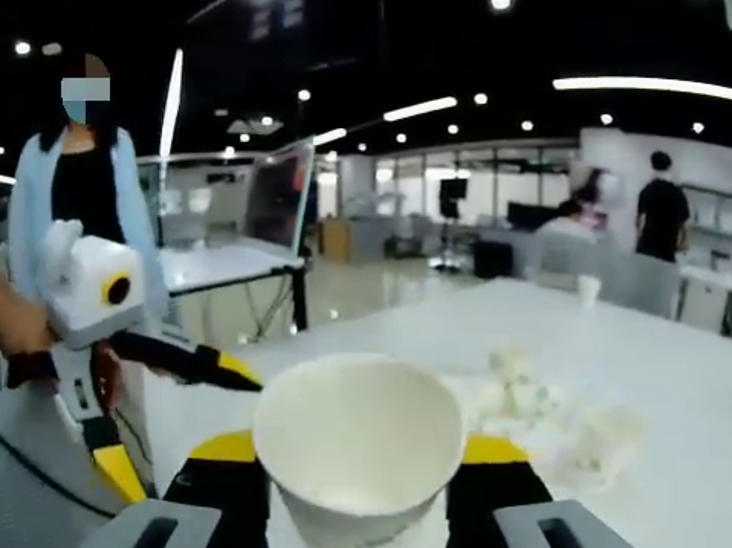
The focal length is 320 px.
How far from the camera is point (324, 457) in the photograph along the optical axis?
0.08 m

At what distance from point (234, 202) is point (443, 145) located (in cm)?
404.7

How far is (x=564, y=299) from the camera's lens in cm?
90.5

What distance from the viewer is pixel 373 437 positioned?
0.291 feet

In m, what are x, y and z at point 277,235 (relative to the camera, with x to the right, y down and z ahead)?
(-0.183, -0.081, 0.654)

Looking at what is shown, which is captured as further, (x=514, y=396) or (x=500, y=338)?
(x=500, y=338)

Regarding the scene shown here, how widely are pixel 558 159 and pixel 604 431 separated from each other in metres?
5.60

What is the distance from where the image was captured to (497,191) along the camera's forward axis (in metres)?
5.23

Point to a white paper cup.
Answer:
(358, 455)

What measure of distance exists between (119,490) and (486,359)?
557 millimetres

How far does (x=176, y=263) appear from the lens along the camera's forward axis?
0.66 m

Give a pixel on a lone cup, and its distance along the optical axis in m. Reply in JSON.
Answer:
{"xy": [589, 292], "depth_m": 0.789}

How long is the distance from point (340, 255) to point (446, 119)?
3220mm

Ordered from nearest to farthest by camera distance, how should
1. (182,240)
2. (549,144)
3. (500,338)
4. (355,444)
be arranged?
(355,444), (500,338), (549,144), (182,240)

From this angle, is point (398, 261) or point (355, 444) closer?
point (355, 444)

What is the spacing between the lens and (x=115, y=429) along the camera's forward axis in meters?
0.13

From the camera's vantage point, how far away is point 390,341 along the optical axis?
24.52 inches

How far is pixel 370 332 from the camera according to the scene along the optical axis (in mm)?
669

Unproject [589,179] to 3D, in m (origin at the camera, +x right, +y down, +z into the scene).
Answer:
(2.087, -0.911, 2.417)
